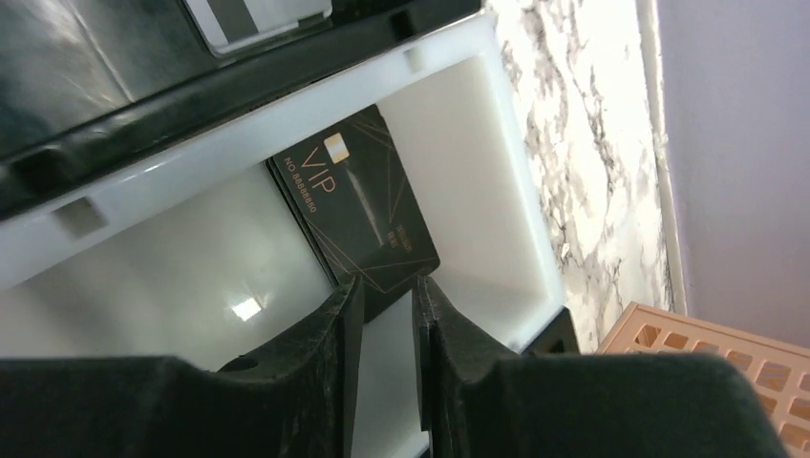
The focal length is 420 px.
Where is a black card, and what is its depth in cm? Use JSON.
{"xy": [338, 172], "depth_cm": 18.4}
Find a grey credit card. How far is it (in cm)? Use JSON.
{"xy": [237, 23], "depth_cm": 15.3}
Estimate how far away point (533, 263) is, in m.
0.165
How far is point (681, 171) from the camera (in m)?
0.395
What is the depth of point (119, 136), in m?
0.080
